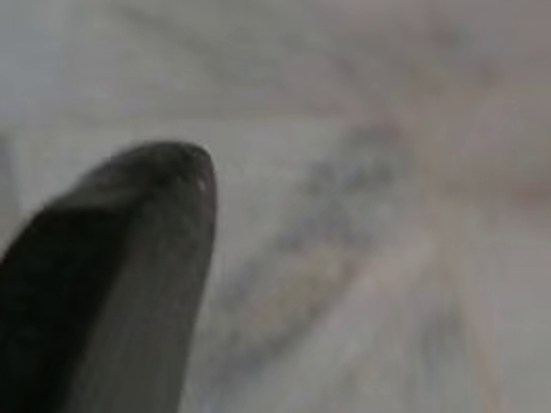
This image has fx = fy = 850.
Operator: I'm checking: the surface at [159, 197] further than 4.7 in from the camera?
Robot: no
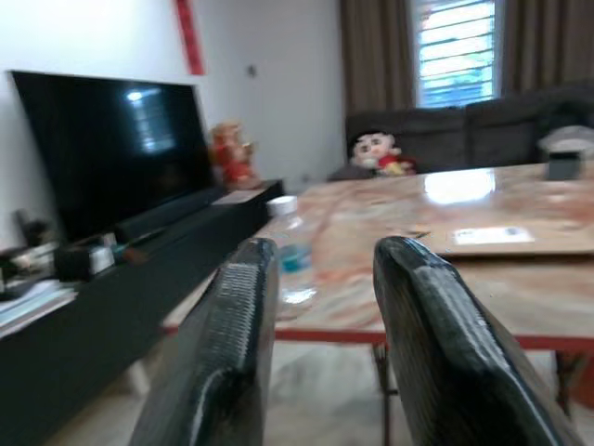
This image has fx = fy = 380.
Operator: I'm checking: the surface at [478, 176] further than 20 in from the camera?
Robot: yes
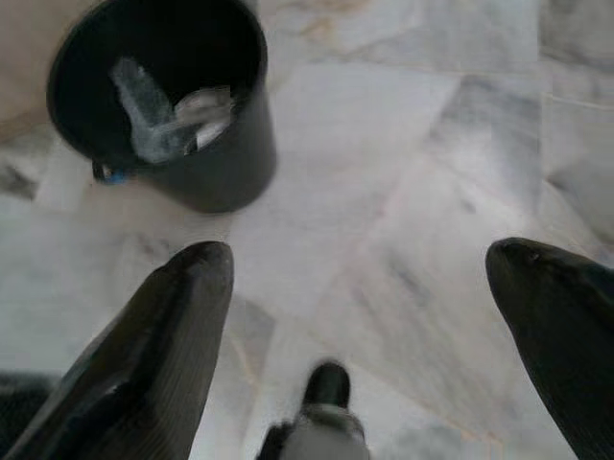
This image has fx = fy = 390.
Operator: I'm checking: the surface at [420, 170] further than 20 in from the camera?
Robot: yes
